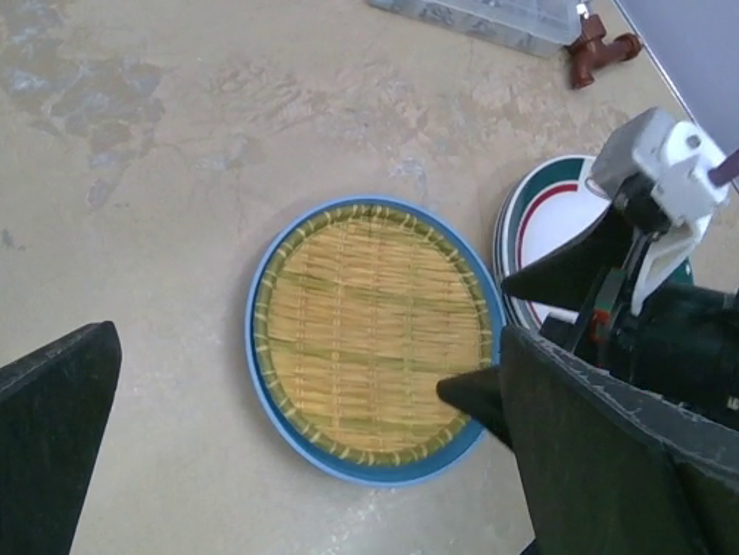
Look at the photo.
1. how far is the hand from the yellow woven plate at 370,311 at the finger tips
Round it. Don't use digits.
thirty-one centimetres
